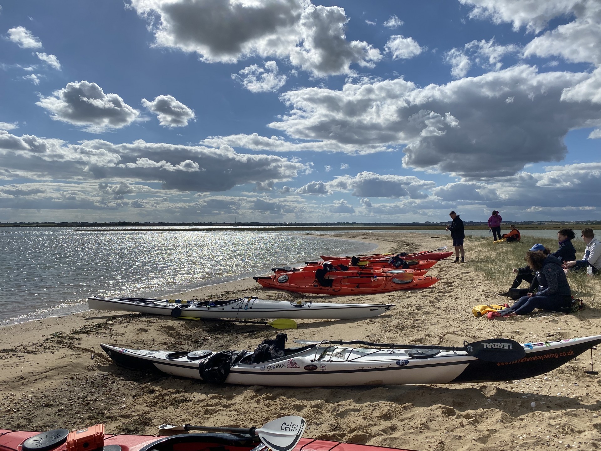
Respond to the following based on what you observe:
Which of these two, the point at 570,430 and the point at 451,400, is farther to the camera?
the point at 451,400

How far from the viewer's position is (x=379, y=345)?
436 cm

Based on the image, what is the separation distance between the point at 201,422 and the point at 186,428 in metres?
0.91

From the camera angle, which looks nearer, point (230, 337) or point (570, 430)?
point (570, 430)

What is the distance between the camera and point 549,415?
299 centimetres

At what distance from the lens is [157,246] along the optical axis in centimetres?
3600

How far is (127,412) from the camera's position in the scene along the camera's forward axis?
4199 millimetres

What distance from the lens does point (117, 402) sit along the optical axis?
4.53 meters

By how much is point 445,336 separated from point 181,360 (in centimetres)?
394

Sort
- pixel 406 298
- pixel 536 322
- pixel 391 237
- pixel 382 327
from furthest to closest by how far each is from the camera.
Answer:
pixel 391 237
pixel 406 298
pixel 382 327
pixel 536 322

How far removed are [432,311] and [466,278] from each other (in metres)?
3.61

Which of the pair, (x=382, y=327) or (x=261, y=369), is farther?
(x=382, y=327)

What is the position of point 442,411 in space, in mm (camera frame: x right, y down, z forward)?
(1349, 1764, 3309)

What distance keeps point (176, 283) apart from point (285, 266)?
6022 millimetres

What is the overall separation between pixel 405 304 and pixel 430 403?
4.59m

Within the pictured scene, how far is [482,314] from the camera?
19.6 ft

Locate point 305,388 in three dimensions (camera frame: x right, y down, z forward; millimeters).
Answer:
(60, 2019, 4316)

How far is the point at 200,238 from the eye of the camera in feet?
188

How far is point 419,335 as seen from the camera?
5.60 metres

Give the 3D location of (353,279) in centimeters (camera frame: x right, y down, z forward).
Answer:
(163, 164, 1067)

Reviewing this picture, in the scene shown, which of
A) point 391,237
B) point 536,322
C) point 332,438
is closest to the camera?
point 332,438

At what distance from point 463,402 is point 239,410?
2.40 metres

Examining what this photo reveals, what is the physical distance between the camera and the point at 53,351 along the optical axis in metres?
5.89
